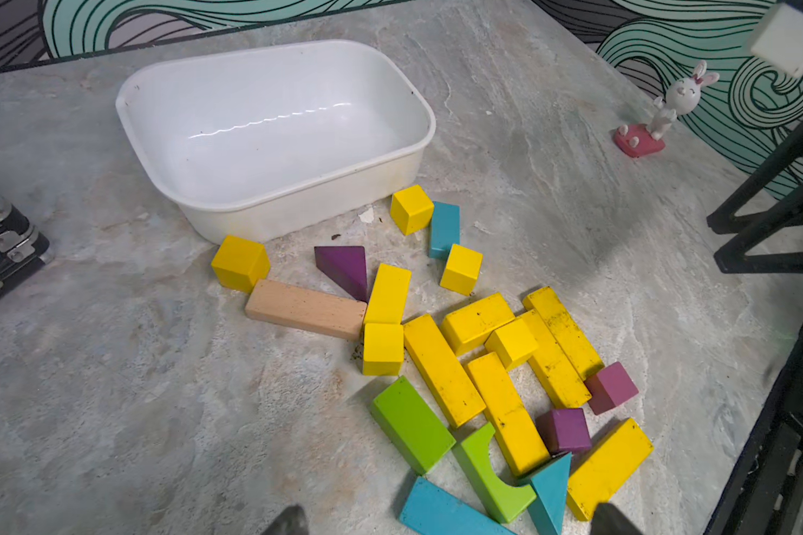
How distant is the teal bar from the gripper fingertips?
about 177mm
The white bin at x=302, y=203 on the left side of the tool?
yes
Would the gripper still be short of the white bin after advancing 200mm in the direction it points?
yes
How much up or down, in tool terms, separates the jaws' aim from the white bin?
25mm up
